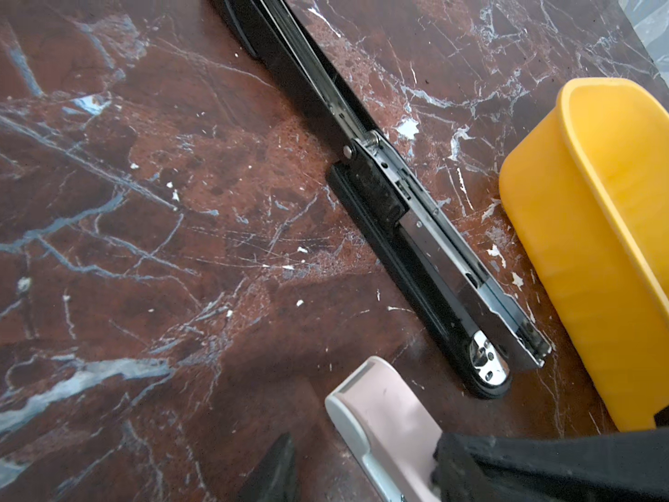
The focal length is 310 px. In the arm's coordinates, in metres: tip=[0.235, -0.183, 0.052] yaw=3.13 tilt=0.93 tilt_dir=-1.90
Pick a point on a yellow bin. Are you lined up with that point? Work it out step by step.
Yellow bin: pixel (657, 216)
Where the gripper would land, going straight down: (322, 440)
Gap right in the picture ≈ 0.274 m
Gap up in the picture ≈ 0.152 m
Picture right, in the arm's axes = (cos(yaw), sin(yaw)) = (cos(3.13), sin(3.13)) = (-1.000, 0.012)
Picture up, in the arm's axes = (-sin(yaw), cos(yaw)) = (-0.012, -1.000)
Move = gap right × picture right + gap up × picture up = 0.274 × (-1.000, 0.012) + 0.152 × (-0.012, -1.000) = (-0.276, -0.149) m
Goal = tip + move = (0.235, -0.183) + (-0.276, -0.149) = (-0.041, -0.332) m
Length of the move = √((-0.276)² + (-0.149)²) = 0.314 m
Lined up (within 0.02 m)? 0.314 ≥ 0.02, so no
